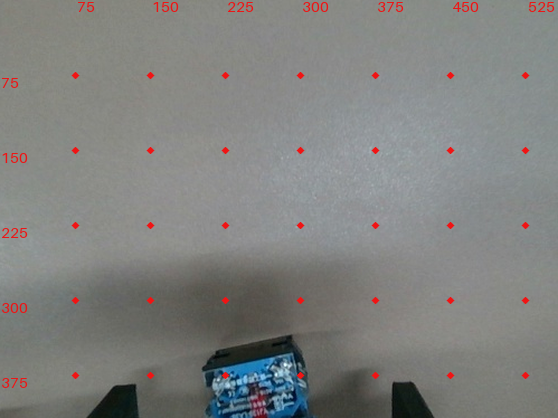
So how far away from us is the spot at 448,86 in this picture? 18.0 centimetres
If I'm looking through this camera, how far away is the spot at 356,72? 18.1 centimetres
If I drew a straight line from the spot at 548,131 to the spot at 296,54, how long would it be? 11.0 centimetres
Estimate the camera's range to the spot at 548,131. 17.8 centimetres
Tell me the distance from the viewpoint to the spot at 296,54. 18.2 centimetres
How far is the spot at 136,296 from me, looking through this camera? 17.8 centimetres
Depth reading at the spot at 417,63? 18.1 centimetres
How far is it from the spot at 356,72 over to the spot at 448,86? 3.9 centimetres
